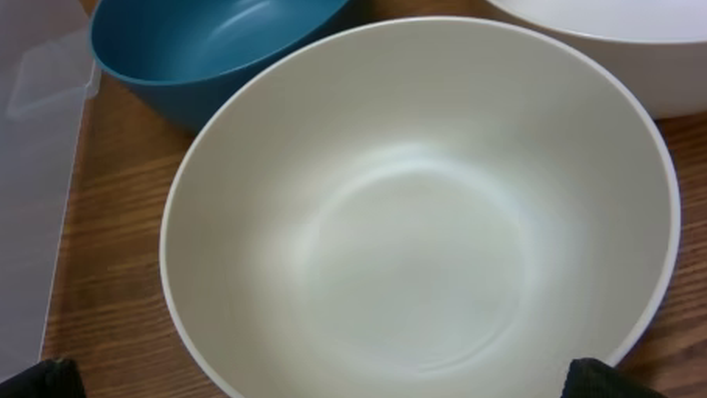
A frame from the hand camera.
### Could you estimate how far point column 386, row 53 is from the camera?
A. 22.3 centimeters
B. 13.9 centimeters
A.

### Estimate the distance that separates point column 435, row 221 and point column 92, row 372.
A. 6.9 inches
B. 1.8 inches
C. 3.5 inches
A.

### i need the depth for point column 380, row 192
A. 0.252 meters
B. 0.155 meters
A.

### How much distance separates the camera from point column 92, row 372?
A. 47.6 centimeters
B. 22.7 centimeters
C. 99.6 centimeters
B.

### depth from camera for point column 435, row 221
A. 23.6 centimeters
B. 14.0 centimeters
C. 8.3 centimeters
A.

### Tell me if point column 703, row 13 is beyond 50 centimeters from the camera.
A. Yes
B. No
B.

